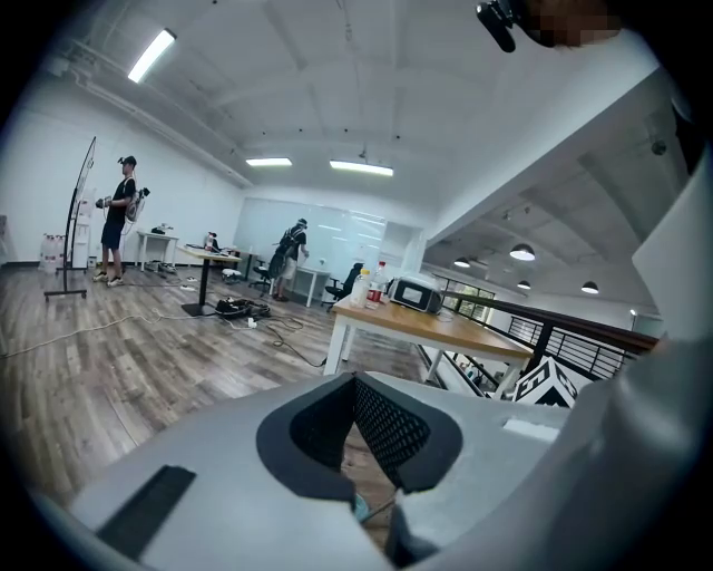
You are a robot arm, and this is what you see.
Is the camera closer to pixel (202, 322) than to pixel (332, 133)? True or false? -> true
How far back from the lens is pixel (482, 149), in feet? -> Estimated at 5 feet.
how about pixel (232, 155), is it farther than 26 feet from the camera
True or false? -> false
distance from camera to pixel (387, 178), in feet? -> Pixel (387, 178) sits about 13 feet away.
